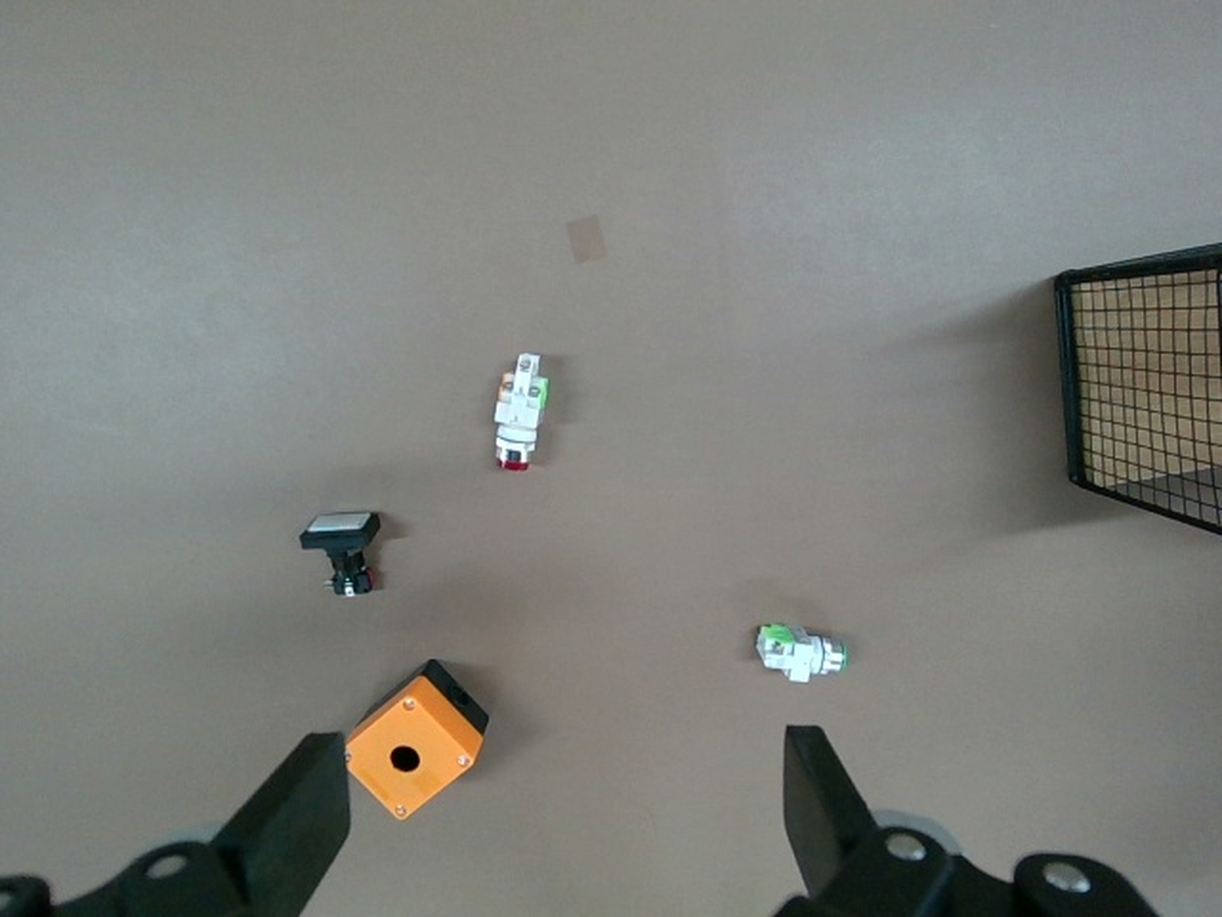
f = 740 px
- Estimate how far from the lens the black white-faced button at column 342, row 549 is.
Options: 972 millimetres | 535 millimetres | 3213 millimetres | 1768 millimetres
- 535 millimetres
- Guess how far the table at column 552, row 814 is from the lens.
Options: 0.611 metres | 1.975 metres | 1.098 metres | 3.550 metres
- 0.611 metres
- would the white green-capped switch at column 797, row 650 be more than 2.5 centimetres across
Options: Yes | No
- Yes
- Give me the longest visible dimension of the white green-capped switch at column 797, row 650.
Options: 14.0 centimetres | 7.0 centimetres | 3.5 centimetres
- 7.0 centimetres
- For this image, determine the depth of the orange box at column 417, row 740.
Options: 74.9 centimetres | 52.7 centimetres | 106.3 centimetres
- 52.7 centimetres
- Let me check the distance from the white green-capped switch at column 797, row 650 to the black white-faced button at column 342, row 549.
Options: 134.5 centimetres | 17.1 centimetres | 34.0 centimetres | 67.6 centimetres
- 34.0 centimetres
